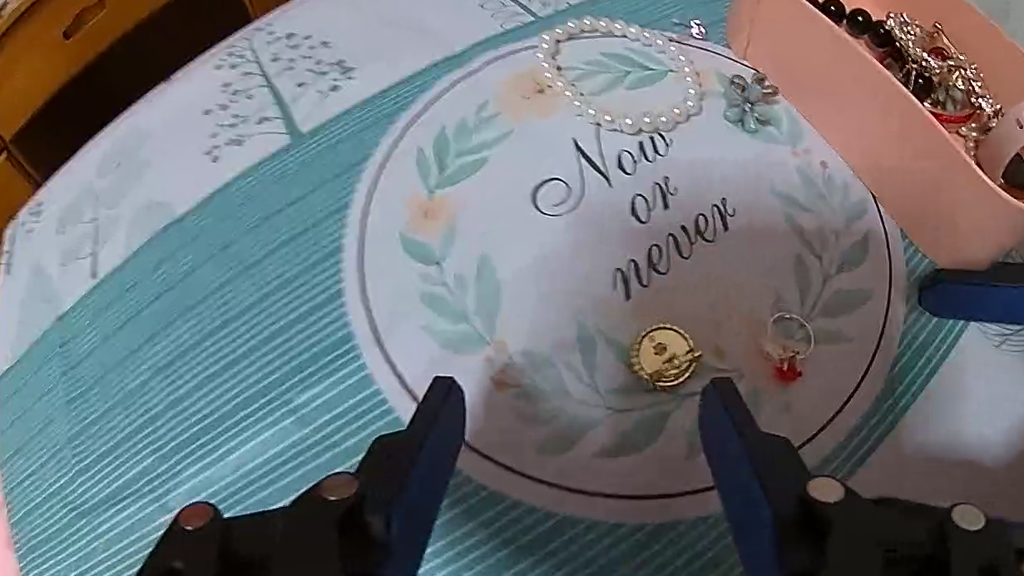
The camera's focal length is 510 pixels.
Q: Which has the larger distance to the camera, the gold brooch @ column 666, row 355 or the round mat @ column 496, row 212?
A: round mat
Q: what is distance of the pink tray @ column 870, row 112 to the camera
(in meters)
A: 0.165
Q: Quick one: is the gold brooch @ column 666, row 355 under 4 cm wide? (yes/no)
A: Yes.
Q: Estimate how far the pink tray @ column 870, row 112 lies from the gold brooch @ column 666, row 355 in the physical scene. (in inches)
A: 4.7
